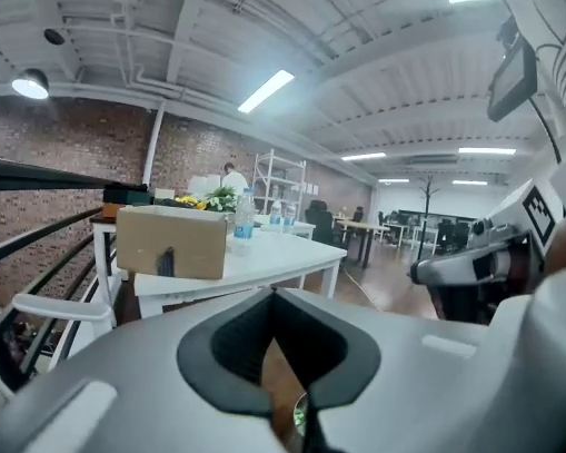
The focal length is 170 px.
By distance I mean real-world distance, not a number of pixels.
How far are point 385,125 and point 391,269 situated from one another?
2.680m

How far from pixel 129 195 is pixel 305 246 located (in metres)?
0.977

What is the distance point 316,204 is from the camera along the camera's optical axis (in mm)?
2978

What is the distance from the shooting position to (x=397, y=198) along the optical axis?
497.6 cm

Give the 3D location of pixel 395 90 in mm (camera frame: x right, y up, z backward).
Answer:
(1829, 2084, -1908)

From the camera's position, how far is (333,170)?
466.0cm

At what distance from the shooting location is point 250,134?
3.109 m

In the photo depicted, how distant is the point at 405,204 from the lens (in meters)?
4.816

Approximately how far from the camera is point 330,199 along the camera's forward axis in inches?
185.40

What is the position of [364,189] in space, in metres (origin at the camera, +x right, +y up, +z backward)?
(2.820, 1.231, -5.459)

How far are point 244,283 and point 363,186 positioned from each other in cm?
596.4

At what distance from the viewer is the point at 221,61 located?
1571 millimetres

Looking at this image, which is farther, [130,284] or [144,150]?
[144,150]

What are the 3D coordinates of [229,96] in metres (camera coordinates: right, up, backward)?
(-0.921, 2.302, -2.378)

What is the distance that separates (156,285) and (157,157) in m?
2.847

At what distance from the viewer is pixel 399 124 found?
96.01 inches

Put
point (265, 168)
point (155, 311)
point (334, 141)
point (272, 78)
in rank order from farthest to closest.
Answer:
point (334, 141) > point (265, 168) > point (272, 78) > point (155, 311)

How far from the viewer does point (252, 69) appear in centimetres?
178.3

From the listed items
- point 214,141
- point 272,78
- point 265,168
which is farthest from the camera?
point 265,168

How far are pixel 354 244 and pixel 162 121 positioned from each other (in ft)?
15.302

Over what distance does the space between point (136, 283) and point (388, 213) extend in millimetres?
6277

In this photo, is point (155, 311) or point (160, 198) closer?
point (155, 311)

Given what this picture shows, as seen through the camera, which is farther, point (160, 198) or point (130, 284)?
point (130, 284)
